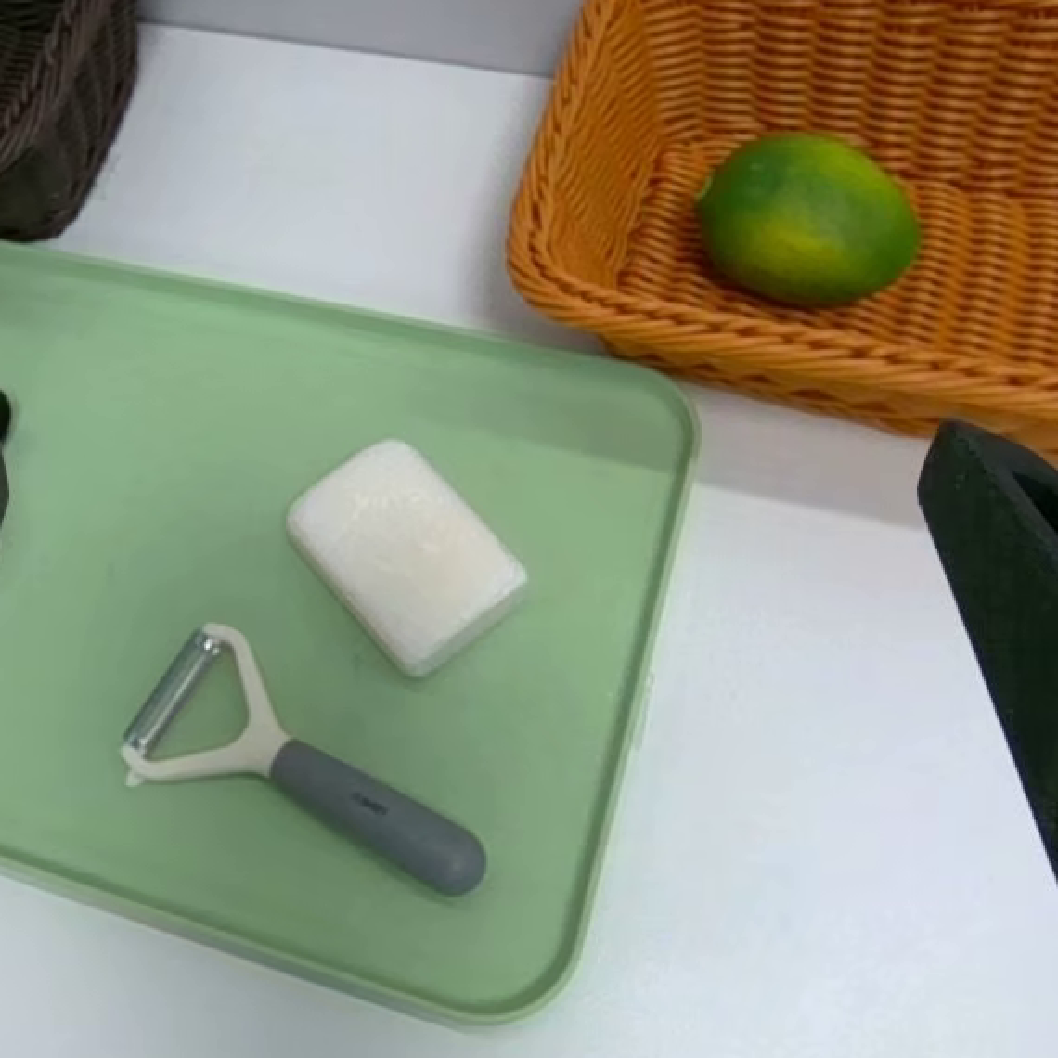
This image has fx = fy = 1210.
**Which side is the green tray at pixel (201,390) on compared to the green fruit at pixel (812,229) in the image, right or left?**
Left

**Relative to the green tray at pixel (201,390), which way is the peeler in the photo: right or left?**
Right

**Is the white soap-like block at pixel (390,535) too wide relative to a 0.03 metres gripper opening?**
Yes

**How must the peeler at pixel (383,817) translate in the camera frame (left/right, up/down, forward/back) to arrive where the white soap-like block at pixel (390,535) is? Use meters.**
0.004 metres to the right; 0.099 metres up; 0.044 metres forward

**In image coordinates, must the green fruit at pixel (812,229) move up or down to reach the green tray at pixel (201,390)?**
Down

